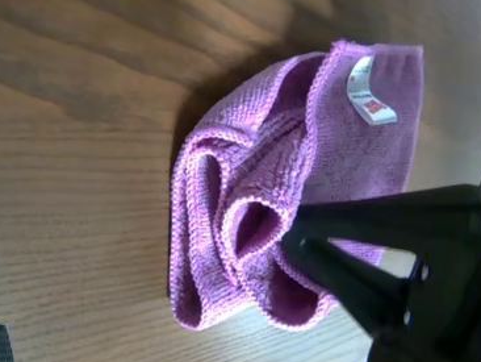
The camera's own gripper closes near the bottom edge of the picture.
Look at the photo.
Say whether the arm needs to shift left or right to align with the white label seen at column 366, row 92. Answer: right
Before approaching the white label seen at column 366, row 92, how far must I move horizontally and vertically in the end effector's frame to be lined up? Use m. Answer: right: 0.089 m, then up: 0.025 m
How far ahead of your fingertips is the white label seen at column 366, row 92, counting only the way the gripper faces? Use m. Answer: 0.140 m
